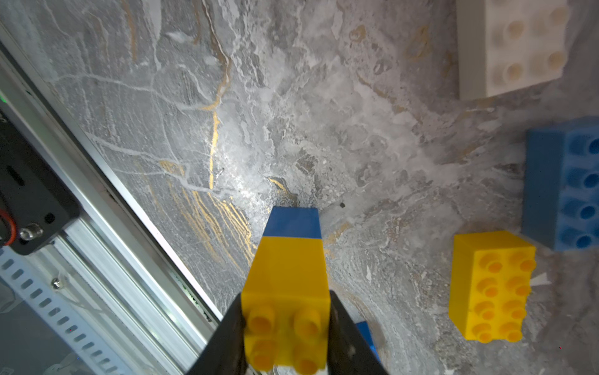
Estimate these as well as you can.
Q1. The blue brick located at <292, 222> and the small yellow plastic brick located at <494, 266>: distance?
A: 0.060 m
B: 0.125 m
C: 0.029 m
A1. B

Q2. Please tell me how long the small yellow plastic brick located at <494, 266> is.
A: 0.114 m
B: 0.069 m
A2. B

